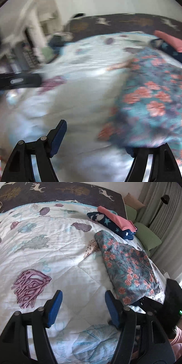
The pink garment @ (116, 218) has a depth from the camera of 43 centimetres.
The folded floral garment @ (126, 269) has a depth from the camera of 24 centimetres.
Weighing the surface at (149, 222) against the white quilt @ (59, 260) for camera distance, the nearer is the white quilt @ (59, 260).
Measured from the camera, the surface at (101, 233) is 33 centimetres away.
